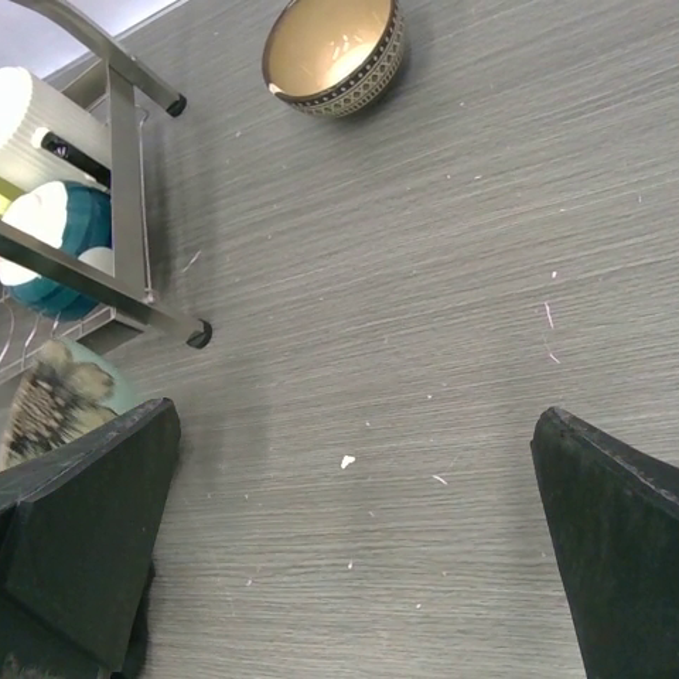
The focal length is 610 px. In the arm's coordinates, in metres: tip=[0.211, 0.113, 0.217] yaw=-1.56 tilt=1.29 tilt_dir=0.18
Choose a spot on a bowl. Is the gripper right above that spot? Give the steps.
Bowl: at (335, 38)
Going straight down, the gripper lands at: (561, 506)
Error right in the picture ≈ -0.104 m
Error up in the picture ≈ 0.320 m
Picture right, in the arm's axes = (cos(yaw), sin(yaw)) = (cos(-1.56), sin(-1.56)) = (0.011, -1.000)
Picture up, in the arm's axes = (-sin(yaw), cos(yaw)) = (1.000, 0.011)
Move = error right × picture right + error up × picture up = -0.104 × (0.011, -1.000) + 0.320 × (1.000, 0.011) = (0.319, 0.108) m
New position = tip + move = (0.211, 0.113) + (0.319, 0.108) = (0.530, 0.221) m
Distance to move = √(0.319² + 0.108²) = 0.337 m
Lined up (within 0.02 m)? 0.337 ≥ 0.02, so no
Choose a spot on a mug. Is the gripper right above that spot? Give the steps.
Mug: at (28, 133)
Going straight down, the gripper lands at: (561, 506)
Error right in the picture ≈ -0.338 m
Error up in the picture ≈ 0.286 m
Picture right, in the arm's axes = (cos(yaw), sin(yaw)) = (cos(-1.56), sin(-1.56)) = (0.011, -1.000)
Picture up, in the arm's axes = (-sin(yaw), cos(yaw)) = (1.000, 0.011)
Move = error right × picture right + error up × picture up = -0.338 × (0.011, -1.000) + 0.286 × (1.000, 0.011) = (0.282, 0.341) m
New position = tip + move = (0.211, 0.113) + (0.282, 0.341) = (0.493, 0.454) m
Distance to move = √(0.282² + 0.341²) = 0.442 m
Lined up (within 0.02 m)? 0.442 ≥ 0.02, so no
